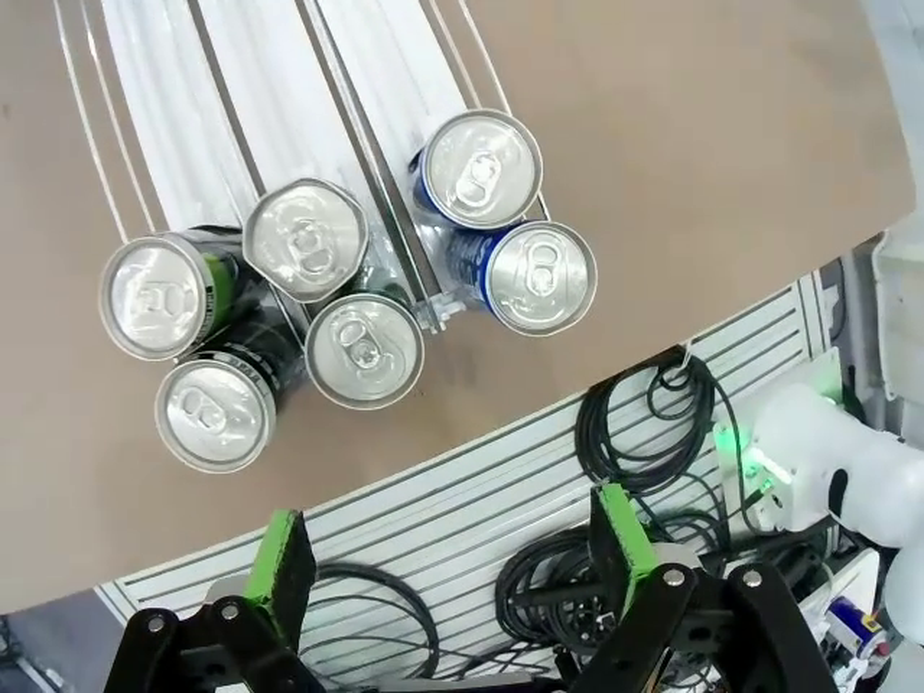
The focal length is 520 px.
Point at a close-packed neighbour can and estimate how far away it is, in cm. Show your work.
Position in the image: (530, 273)
Edge pixels: (516, 228), (531, 335)
Size in pixels = √((531 - 516)² + (335 - 228)²) = 108 px
Actual size ≈ 4.7 cm
Depth = focal length · actual size / size in pixels = 520 · 4.7 / 108 = 22.6 cm
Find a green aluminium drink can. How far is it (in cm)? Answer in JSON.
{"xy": [175, 288], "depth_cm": 19.3}
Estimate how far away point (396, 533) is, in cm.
56.3
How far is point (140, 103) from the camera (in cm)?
28.8
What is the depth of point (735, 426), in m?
0.55
